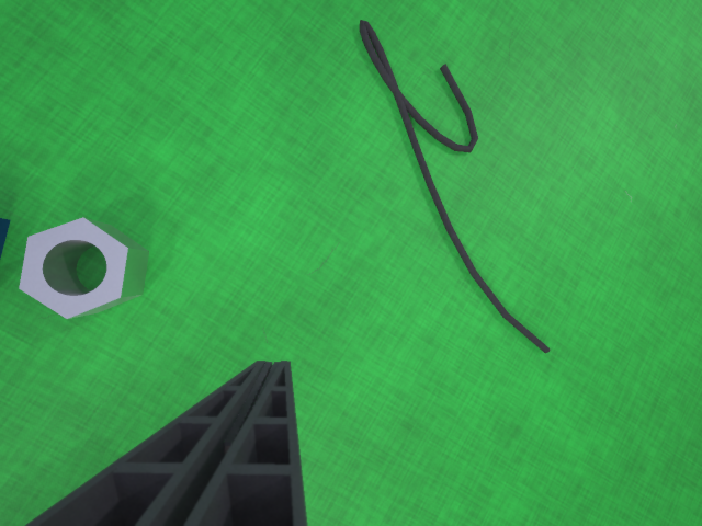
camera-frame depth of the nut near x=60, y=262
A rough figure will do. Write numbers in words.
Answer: one hundred thirty-nine millimetres
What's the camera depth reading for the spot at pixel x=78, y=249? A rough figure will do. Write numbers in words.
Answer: one hundred forty-five millimetres
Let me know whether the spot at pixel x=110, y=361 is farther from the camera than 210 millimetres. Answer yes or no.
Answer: no
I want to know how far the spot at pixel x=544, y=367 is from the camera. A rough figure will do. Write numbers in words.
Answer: one hundred ninety-five millimetres
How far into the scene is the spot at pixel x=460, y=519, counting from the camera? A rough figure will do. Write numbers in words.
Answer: one hundred eighty millimetres
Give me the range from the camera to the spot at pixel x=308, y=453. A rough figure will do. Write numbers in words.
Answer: one hundred sixty-six millimetres
